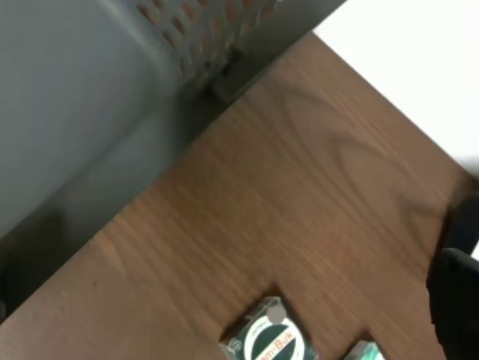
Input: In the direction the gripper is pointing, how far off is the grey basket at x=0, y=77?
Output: 27.3 centimeters.
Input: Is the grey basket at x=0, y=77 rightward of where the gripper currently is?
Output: No.
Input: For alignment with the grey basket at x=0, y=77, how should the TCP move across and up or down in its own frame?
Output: Left 17.3 centimeters, then down 6.0 centimeters.
